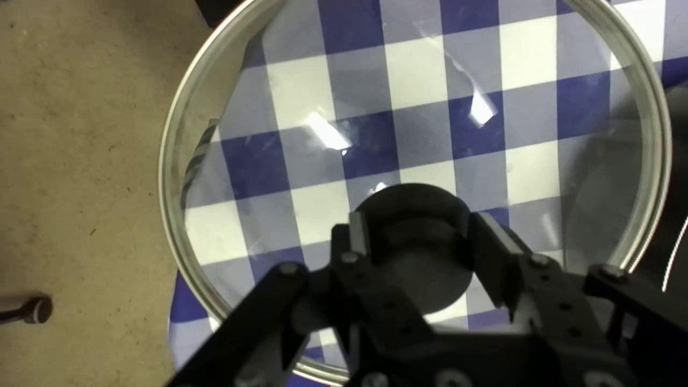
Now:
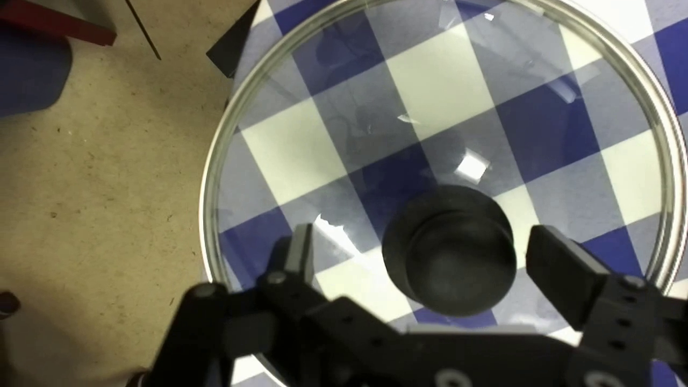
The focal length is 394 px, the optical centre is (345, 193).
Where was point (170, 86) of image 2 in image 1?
[147, 18]
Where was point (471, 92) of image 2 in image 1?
[435, 86]
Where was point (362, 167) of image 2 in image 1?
[348, 117]
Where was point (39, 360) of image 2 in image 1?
out of view
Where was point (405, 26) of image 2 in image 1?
[403, 25]
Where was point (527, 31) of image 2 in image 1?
[480, 55]
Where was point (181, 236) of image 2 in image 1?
[119, 169]
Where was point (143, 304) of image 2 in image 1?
[60, 228]
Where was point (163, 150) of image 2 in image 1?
[122, 79]
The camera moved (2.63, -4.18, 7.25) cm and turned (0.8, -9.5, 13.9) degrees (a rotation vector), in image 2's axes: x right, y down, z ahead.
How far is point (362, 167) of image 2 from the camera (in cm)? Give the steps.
Same point in image 1: (348, 117)
Lens distortion: small
Without the rotation = (348, 117) rotated by (-0.8, 9.5, -13.9) degrees = (395, 115)
Shift in y = 115 - 167 = -52 px
Pixels from centre = 115 - 193 = -78 px
Depth = (focal length * move down - pixels from centre * move ahead) / shift = (394 * (-4.18) - (-78) * 7.25) / (-52) = (-1646.92 - (-565.5)) / (-52) = -1081.42 / (-52) = 20.8 cm
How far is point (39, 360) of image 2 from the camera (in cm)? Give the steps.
Same point in image 1: out of view, so can't triangulate
Estimated depth ≈ 118.9 cm
